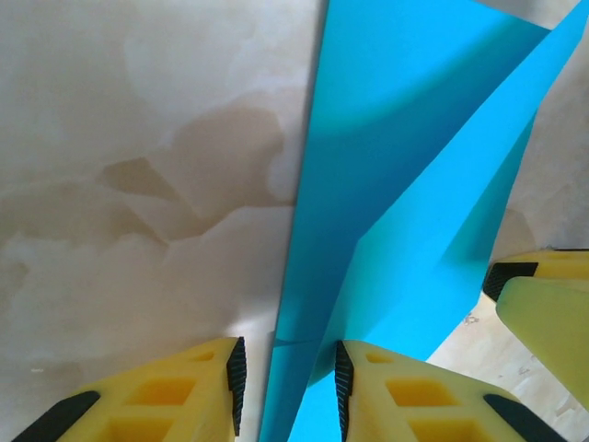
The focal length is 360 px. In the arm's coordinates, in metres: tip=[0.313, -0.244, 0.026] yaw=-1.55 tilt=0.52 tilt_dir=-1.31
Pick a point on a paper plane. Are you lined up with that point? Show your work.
Paper plane: pixel (405, 184)
Spot straight below the gripper: (271, 331)
Gap right in the image: about 0.040 m
Gap up in the image: about 0.040 m
Image right, in the arm's axes = (cos(yaw), sin(yaw)) = (cos(-1.55), sin(-1.55)) = (0.021, -1.000)
Image up, in the arm's axes = (-sin(yaw), cos(yaw)) = (1.000, 0.021)
Move = gap right * image right + gap up * image up = 0.040 * (0.021, -1.000) + 0.040 * (1.000, 0.021) = (0.041, -0.039) m
New position = tip + move = (0.313, -0.244) + (0.041, -0.039) = (0.354, -0.283) m
Length of the move = sqrt(0.041^2 + (-0.039)^2) = 0.057 m
Lined up (within 0.02 m)? 0.057 >= 0.02, so no
